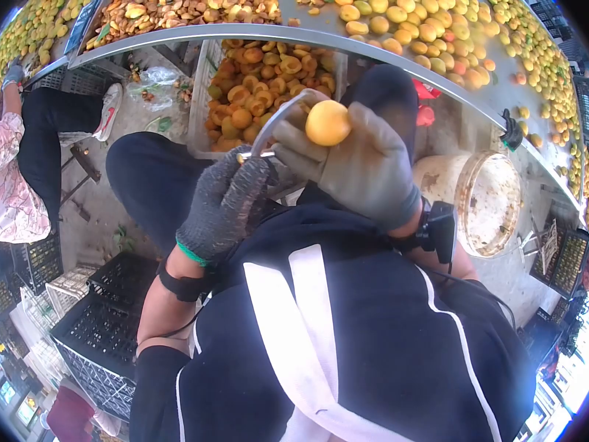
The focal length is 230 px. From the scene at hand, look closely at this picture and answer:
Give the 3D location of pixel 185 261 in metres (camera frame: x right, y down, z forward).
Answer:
(-0.121, 0.045, 0.229)

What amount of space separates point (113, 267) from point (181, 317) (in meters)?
0.759

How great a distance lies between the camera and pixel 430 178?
661 mm

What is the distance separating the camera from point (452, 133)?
81.0 cm

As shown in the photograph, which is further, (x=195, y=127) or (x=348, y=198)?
(x=195, y=127)

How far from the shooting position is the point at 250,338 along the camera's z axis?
0.163 meters

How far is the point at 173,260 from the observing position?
0.230 meters

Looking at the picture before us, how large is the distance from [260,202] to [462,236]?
594mm

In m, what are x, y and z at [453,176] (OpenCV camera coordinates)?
(0.476, -0.131, 0.545)

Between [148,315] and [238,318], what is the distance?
16.8cm

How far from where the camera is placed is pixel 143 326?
9.66 inches

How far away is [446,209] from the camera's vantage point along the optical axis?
195 mm

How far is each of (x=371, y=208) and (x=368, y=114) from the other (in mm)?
92

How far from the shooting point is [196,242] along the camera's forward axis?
0.709ft

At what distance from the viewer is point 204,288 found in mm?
267

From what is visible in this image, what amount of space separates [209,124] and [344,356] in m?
0.577

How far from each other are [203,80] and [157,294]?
493mm

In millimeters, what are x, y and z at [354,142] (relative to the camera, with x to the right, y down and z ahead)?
(60, -79, 212)

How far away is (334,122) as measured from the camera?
0.604 ft
